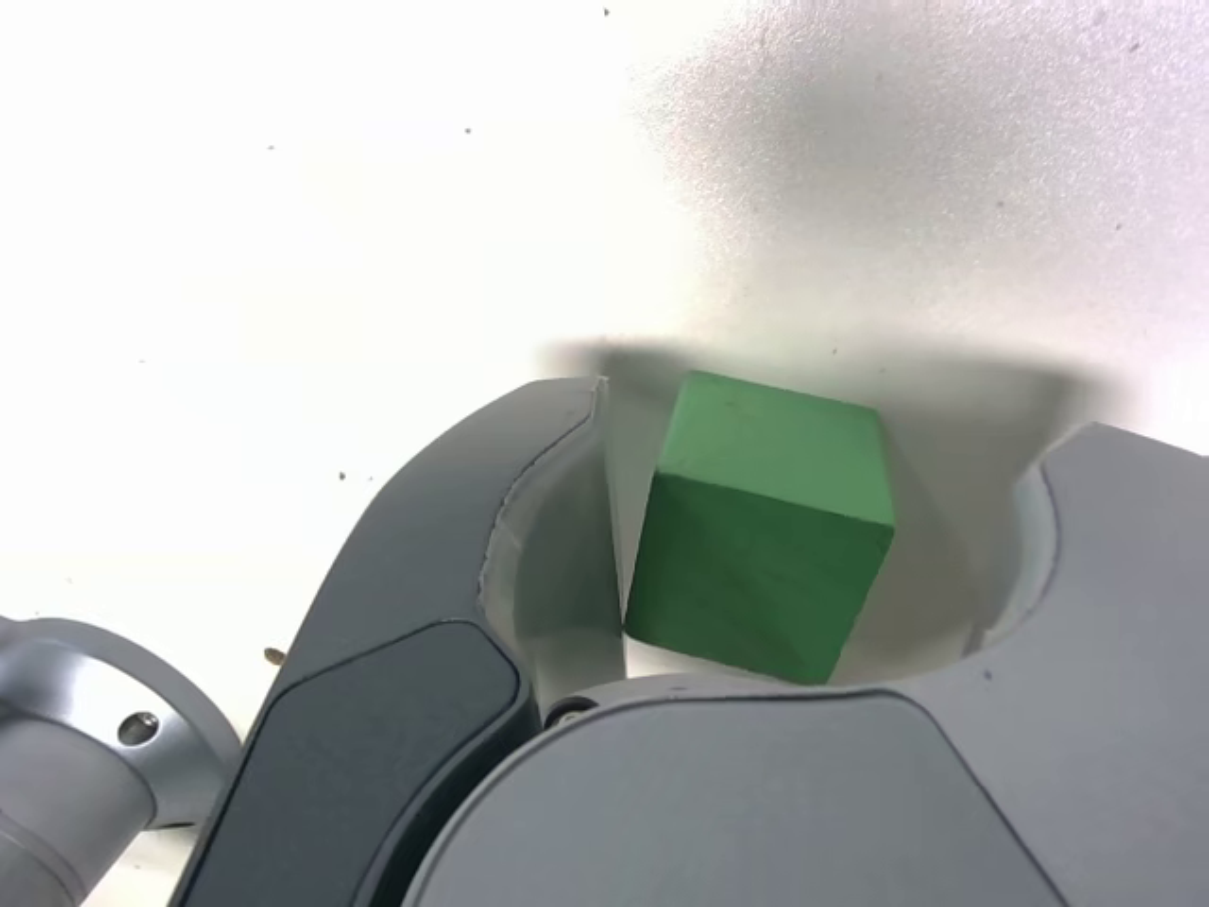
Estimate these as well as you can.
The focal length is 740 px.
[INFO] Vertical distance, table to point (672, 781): 10.6 centimeters
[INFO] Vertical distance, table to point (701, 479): 3.9 centimeters
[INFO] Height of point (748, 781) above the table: 10.5 centimeters
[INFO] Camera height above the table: 14.0 centimeters
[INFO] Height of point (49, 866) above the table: 5.8 centimeters
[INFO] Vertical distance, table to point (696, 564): 4.1 centimeters
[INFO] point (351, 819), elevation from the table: 11.1 centimeters
